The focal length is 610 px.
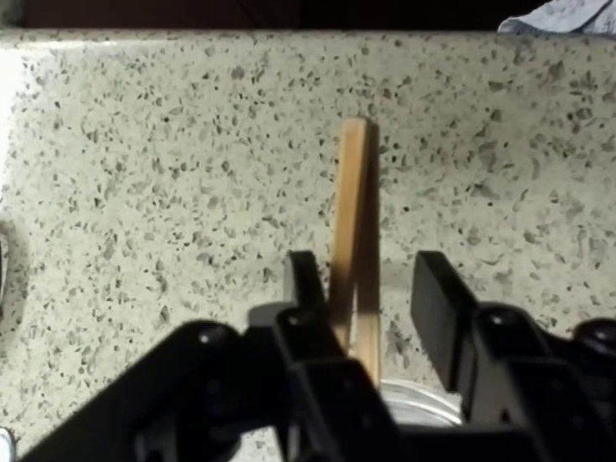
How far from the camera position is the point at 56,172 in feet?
0.876

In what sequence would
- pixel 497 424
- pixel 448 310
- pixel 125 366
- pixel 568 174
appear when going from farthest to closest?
pixel 125 366 → pixel 568 174 → pixel 448 310 → pixel 497 424

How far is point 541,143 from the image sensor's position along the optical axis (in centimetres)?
23.3

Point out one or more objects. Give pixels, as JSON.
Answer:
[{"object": "chopstick", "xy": [352, 203]}]

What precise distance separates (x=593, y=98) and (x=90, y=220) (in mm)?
206

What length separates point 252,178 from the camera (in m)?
0.251

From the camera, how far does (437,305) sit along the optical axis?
5.89 inches

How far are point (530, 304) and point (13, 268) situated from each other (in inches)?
8.59

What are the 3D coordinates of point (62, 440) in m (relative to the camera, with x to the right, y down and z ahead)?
(-0.037, 0.031, 0.089)

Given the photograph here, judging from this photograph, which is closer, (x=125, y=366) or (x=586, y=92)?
(x=586, y=92)

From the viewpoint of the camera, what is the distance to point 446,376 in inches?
5.69

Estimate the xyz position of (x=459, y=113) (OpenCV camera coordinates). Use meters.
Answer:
(0.057, -0.045, 0.239)

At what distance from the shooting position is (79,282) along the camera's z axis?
10.32 inches

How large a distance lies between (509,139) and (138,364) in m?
0.174

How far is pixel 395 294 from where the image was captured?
0.239 meters

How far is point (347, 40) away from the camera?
248mm

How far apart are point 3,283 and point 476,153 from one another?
0.211 m

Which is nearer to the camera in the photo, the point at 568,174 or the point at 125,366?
the point at 568,174
